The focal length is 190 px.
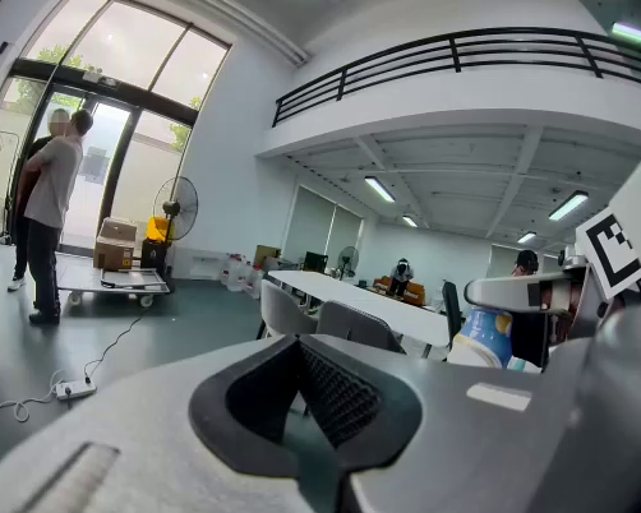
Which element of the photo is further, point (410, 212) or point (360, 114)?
point (410, 212)

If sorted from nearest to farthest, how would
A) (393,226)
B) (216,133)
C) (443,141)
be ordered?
(443,141)
(216,133)
(393,226)

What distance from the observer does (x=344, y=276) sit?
638.5 cm

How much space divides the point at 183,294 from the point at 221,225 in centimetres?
139.8

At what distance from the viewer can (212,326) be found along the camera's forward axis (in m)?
1.70

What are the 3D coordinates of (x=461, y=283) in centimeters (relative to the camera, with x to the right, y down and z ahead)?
(445.9, 91.2, 551.3)

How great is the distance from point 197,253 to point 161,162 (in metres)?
1.62

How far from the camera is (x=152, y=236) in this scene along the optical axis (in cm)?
219.2

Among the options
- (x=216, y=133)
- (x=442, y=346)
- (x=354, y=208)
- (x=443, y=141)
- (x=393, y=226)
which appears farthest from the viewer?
(x=393, y=226)

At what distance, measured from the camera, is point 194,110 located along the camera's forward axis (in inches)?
91.19

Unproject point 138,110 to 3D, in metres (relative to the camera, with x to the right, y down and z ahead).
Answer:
(-2.729, -2.228, 1.683)

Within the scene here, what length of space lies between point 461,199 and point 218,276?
199.92 inches

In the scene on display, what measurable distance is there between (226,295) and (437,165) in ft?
12.31

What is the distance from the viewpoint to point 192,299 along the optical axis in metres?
2.08

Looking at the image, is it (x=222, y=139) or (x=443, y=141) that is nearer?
(x=443, y=141)

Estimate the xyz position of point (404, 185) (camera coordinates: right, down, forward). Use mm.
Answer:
(1733, -1417, 3688)

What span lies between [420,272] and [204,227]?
6.46m

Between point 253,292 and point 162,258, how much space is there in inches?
57.39

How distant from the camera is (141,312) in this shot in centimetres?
137.5

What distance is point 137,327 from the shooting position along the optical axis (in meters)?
1.16

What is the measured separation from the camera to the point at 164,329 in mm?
1314

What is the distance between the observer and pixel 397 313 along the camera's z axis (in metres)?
1.12

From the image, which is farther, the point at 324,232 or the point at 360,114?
the point at 324,232
